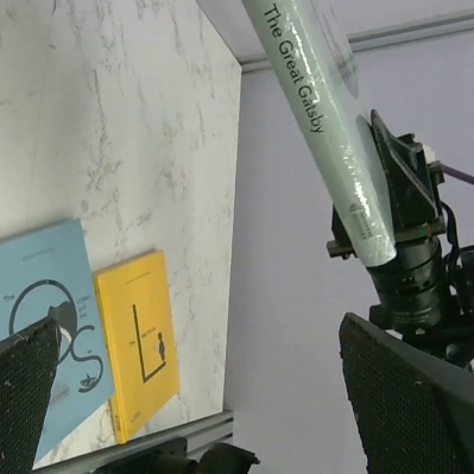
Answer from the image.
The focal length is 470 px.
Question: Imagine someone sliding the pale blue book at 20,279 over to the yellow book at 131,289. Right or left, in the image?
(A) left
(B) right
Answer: B

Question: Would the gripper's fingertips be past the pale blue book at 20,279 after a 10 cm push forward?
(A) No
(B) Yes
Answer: A

